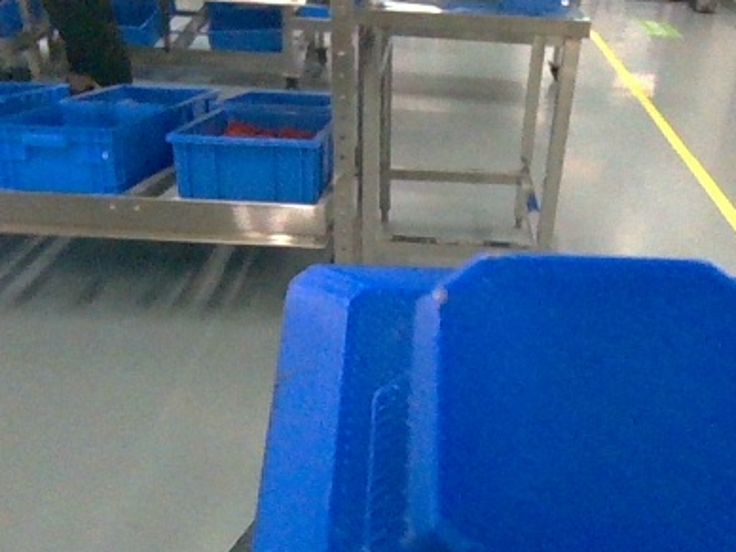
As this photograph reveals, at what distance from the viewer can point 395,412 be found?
6.7 centimetres

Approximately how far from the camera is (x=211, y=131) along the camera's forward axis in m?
2.146

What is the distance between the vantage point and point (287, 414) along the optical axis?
6.6 centimetres

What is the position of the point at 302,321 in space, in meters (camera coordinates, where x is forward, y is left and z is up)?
(0.070, 0.006, -0.004)

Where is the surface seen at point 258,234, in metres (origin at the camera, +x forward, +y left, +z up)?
(1.880, 0.257, 0.097)

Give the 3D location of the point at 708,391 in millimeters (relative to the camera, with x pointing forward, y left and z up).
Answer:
(60, -28, -10)

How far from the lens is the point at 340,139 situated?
74.73 inches

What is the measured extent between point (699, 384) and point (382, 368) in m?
0.027

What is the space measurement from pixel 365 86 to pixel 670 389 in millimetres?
1910

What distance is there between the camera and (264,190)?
1.874 meters

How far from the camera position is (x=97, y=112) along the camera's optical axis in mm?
2285

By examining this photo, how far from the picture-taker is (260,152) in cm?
183.1

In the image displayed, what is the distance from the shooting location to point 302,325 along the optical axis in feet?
0.229

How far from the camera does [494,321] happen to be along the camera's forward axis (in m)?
0.062
